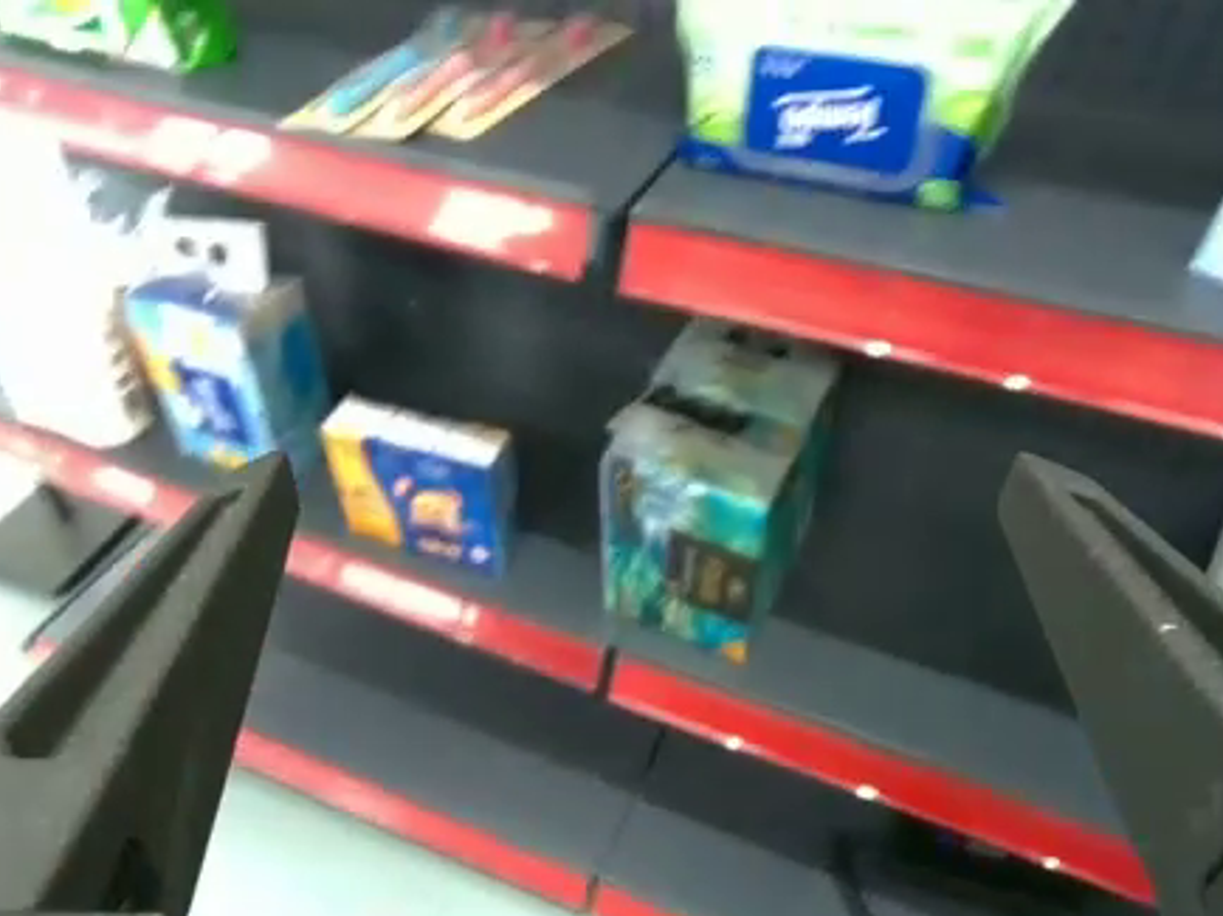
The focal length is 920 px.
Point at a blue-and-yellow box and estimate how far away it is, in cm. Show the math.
Location: (421, 466)
Opposite edges: (331, 464), (510, 505)
Apparent size = sqrt((510 - 331)^2 + (505 - 464)^2) = 184 px
Actual size: about 15.6 cm
Distance = focal length * actual size / apparent size = 920 * 15.6 / 184 = 78.0 cm
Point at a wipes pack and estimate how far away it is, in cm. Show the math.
Location: (846, 88)
Opposite edges: (688, 104), (1010, 104)
Apparent size = 1010 - 688 = 322 px
Actual size: about 16.8 cm
Distance = focal length * actual size / apparent size = 920 * 16.8 / 322 = 48.0 cm
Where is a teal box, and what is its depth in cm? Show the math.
Location: (226, 342)
Opposite edges: (148, 371), (323, 377)
Apparent size = sqrt((323 - 148)^2 + (377 - 371)^2) = 175 px
Actual size: about 15.3 cm
Distance = focal length * actual size / apparent size = 920 * 15.3 / 175 = 80.4 cm
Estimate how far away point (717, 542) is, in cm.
67.8
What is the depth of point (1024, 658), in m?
0.782
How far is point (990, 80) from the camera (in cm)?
46.0
